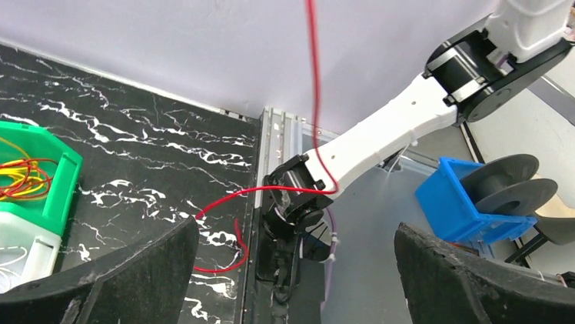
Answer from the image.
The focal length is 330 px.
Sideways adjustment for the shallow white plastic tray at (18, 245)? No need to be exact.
31 cm left

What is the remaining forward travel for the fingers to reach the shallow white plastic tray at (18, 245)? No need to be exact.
approximately 10 cm

